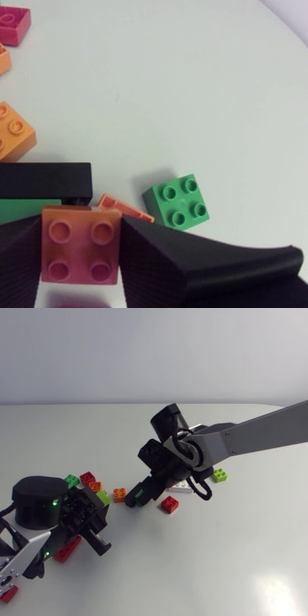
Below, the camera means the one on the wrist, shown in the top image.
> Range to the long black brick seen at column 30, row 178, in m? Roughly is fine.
0.11
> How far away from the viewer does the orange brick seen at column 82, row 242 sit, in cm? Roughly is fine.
10
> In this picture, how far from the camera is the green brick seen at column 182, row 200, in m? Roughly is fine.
0.15
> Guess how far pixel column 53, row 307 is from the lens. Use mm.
120
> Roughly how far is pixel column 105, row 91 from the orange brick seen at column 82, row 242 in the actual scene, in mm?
126
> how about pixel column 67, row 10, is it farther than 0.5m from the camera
nope
